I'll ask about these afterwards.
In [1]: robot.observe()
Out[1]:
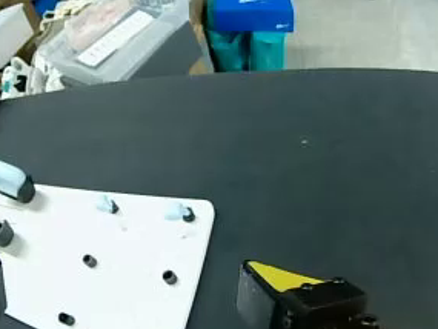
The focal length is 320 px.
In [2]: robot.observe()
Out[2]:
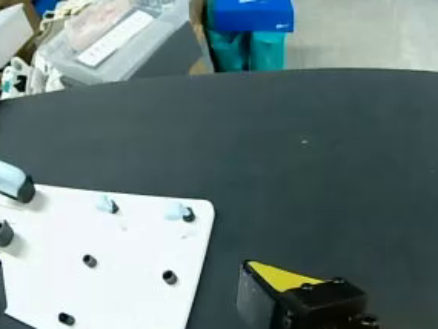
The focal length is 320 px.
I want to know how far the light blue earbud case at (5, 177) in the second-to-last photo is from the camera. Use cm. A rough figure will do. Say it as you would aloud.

Thirty centimetres

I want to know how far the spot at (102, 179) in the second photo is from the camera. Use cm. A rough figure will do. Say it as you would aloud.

Thirty-five centimetres

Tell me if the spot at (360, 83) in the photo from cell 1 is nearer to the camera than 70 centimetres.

Yes

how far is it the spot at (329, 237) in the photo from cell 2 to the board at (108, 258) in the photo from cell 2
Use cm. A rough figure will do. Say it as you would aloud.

Twenty centimetres

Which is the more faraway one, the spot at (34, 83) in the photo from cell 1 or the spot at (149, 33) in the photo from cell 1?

The spot at (34, 83) in the photo from cell 1

